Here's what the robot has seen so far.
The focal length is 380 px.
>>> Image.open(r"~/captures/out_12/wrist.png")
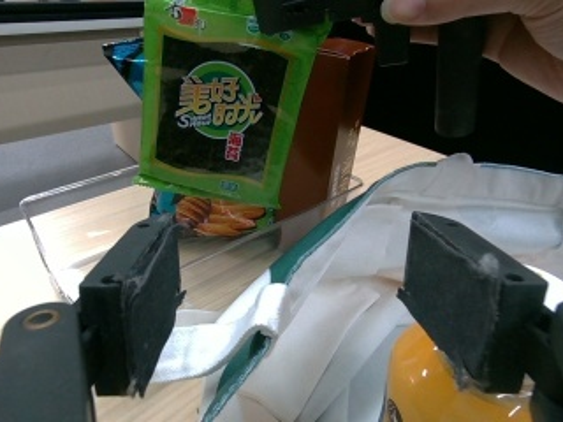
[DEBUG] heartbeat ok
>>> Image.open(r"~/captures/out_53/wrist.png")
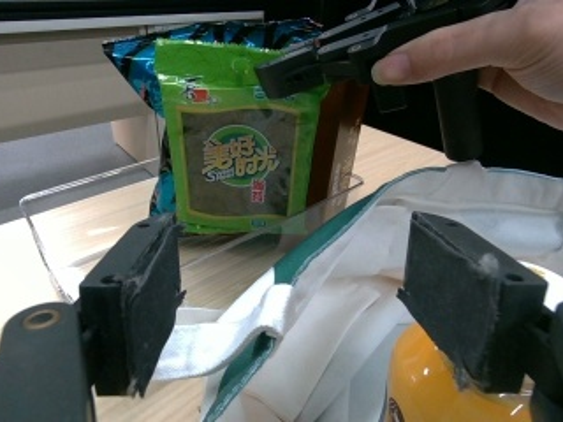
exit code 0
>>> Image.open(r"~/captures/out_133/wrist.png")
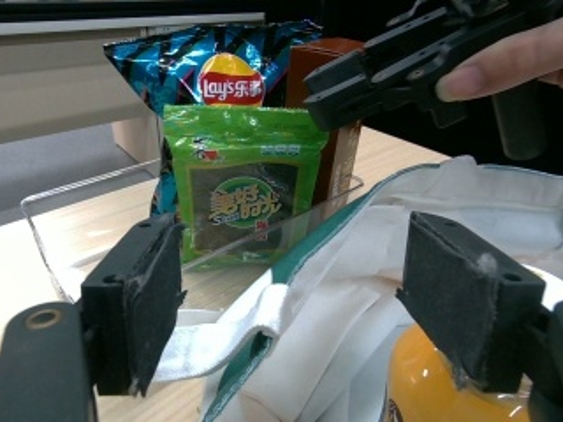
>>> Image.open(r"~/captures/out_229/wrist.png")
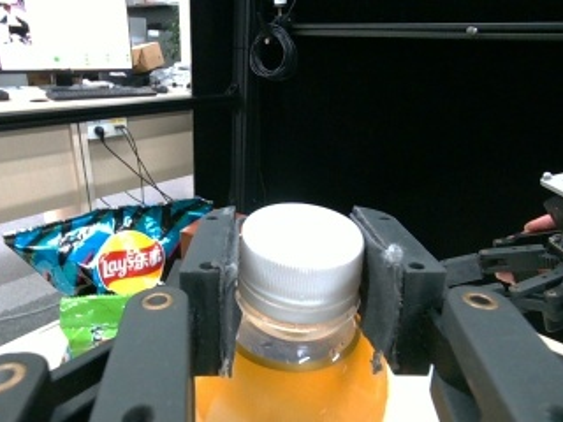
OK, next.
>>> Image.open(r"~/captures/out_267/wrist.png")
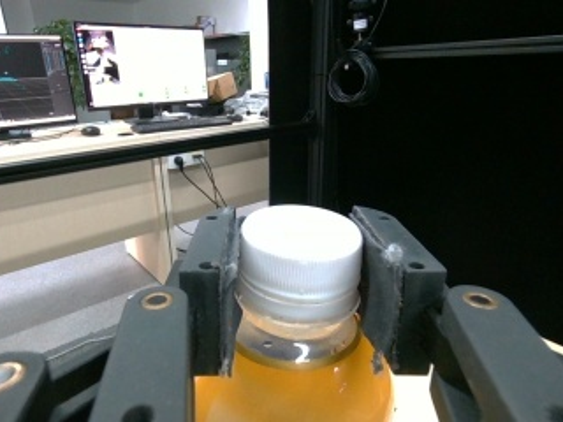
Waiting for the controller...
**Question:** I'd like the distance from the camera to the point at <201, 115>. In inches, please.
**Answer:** 74.8

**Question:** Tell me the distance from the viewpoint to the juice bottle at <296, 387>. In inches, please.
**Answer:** 3.3

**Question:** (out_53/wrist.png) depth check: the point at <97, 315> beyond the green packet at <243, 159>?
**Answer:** no

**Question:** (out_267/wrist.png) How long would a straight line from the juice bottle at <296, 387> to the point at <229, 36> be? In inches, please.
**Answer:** 192.9

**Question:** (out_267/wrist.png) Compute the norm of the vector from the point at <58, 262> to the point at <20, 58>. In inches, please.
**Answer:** 42.2

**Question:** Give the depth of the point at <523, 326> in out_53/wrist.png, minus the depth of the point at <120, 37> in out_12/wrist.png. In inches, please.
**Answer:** -52.3

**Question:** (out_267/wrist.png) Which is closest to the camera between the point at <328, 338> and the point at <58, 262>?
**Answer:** point at <328, 338>

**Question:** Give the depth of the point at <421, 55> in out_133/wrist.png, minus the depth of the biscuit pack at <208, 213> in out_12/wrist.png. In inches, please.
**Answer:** -5.3

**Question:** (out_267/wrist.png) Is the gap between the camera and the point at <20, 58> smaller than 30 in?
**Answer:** no

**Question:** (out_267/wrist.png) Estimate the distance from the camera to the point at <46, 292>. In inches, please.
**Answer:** 68.3

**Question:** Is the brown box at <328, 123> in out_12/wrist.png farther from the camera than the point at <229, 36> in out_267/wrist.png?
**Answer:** no

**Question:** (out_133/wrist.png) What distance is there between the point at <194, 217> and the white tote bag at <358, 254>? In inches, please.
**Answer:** 5.1

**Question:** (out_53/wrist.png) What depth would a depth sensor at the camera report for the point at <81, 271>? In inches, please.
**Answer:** 13.3

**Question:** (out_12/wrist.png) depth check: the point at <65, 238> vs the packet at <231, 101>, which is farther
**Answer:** point at <65, 238>

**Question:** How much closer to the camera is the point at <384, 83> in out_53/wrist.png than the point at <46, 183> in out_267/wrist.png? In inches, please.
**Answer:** 43.2

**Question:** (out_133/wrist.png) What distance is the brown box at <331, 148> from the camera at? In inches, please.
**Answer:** 11.6

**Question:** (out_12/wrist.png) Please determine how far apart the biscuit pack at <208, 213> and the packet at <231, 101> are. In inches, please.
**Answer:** 4.7

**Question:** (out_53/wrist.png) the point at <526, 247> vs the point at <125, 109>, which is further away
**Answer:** point at <125, 109>

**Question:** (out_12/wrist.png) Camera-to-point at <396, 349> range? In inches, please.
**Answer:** 5.7

